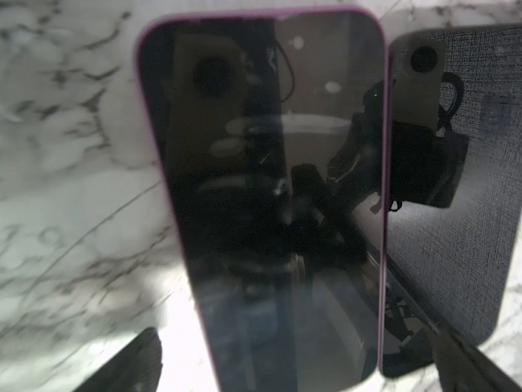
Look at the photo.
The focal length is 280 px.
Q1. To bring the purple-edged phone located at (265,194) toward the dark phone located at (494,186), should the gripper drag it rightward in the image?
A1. yes

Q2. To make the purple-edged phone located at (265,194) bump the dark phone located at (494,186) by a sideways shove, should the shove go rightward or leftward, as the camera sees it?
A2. rightward

